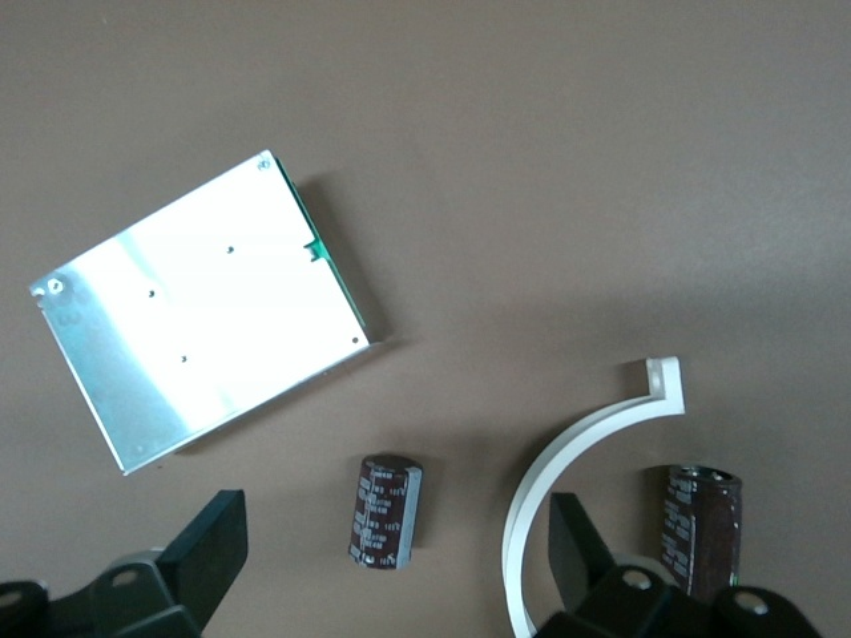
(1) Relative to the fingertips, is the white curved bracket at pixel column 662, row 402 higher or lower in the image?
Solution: higher
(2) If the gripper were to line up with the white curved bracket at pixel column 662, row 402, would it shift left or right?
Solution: right
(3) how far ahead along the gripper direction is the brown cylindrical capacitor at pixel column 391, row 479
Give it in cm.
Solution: 7.1
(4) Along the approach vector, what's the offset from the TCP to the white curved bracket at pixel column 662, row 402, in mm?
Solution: 65
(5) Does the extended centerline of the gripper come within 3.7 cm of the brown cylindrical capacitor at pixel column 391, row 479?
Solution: yes
